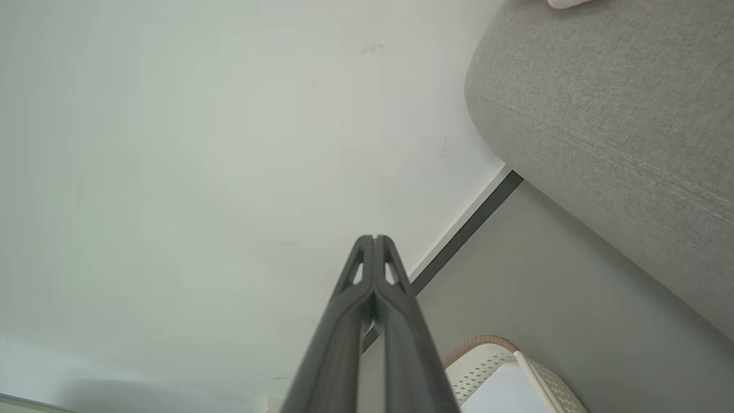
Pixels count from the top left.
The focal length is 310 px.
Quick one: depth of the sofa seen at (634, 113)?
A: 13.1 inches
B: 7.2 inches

B

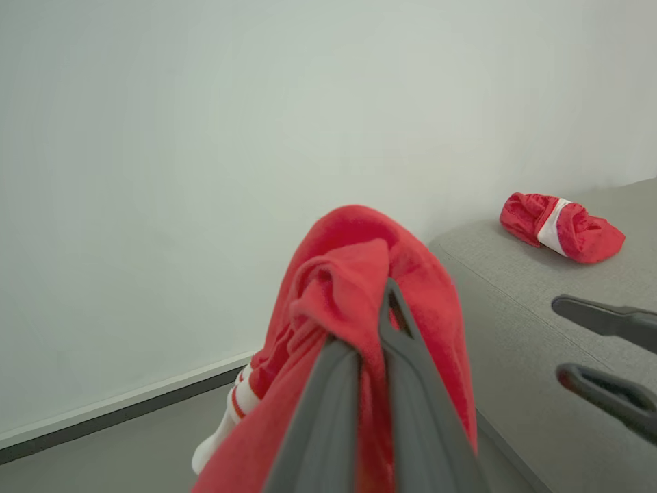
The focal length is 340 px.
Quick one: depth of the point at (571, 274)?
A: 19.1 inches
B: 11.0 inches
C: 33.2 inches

A

